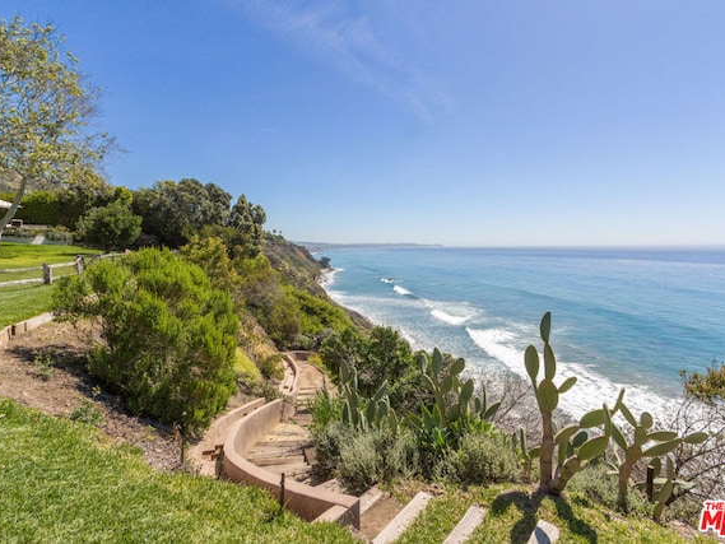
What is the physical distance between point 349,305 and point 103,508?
49.3m

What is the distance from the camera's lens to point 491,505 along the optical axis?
446 centimetres

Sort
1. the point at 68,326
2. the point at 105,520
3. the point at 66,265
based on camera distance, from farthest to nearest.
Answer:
the point at 66,265 > the point at 68,326 > the point at 105,520

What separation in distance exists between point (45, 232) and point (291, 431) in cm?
2919

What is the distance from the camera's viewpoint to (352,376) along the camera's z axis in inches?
289

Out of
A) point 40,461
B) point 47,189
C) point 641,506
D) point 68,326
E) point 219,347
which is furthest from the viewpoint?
point 47,189

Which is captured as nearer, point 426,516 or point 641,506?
point 426,516

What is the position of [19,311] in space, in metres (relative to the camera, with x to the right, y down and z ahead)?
(-8.32, 0.96, 8.86)

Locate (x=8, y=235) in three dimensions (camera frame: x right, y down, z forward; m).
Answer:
(-25.09, -2.60, 25.84)

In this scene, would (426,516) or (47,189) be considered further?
(47,189)

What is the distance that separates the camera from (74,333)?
8523 millimetres

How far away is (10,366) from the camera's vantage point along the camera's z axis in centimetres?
629

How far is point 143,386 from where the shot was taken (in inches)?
253

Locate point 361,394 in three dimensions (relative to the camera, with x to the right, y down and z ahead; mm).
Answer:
(-66, 4153, 12712)

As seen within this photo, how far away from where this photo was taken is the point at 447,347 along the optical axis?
3018 centimetres

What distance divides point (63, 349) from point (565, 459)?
9.18m

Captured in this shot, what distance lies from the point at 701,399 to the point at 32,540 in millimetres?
13785

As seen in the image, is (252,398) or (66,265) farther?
(66,265)

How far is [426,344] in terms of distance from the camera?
100.0 feet

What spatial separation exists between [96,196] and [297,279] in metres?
24.2

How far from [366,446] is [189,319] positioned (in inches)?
164

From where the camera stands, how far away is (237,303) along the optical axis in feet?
47.2

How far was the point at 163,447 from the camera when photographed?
566cm
